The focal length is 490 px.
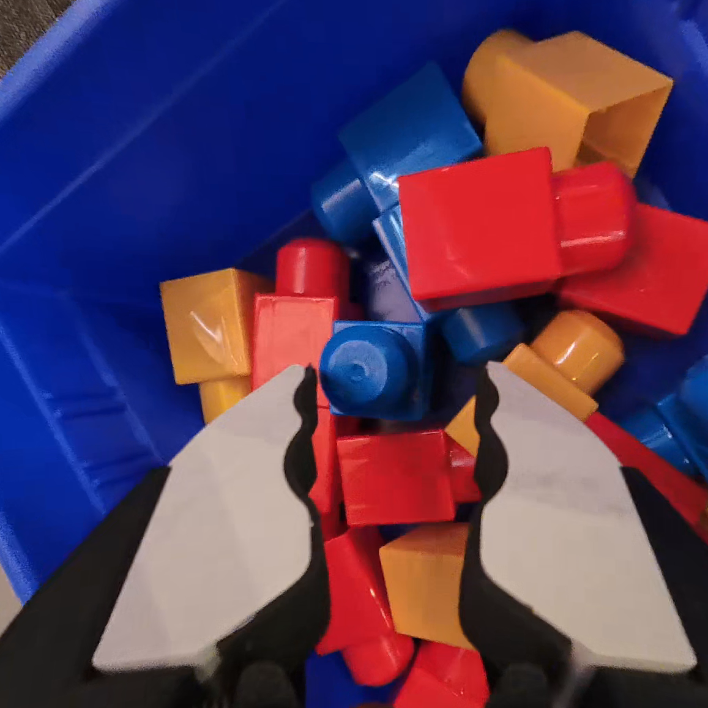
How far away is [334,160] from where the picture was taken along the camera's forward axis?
7.13 inches

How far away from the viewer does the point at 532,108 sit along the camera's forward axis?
0.141 metres

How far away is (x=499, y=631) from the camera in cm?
6.4

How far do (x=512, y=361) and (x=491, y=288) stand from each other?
0.116 feet

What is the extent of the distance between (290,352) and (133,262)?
6.4cm

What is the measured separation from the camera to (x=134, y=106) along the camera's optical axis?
136 mm

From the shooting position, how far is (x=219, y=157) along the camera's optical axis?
6.33 inches

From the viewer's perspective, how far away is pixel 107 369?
0.178 meters

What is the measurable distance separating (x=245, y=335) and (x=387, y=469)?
7.0cm

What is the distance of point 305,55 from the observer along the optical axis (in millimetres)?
143

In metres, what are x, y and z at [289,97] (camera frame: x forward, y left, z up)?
(0.152, 0.017, 0.071)

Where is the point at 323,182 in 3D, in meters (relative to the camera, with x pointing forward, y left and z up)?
(0.178, 0.009, 0.057)

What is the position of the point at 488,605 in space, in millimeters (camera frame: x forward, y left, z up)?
(65, -19, -36)

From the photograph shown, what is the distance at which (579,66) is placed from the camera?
139 millimetres

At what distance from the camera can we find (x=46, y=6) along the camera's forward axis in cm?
117.5
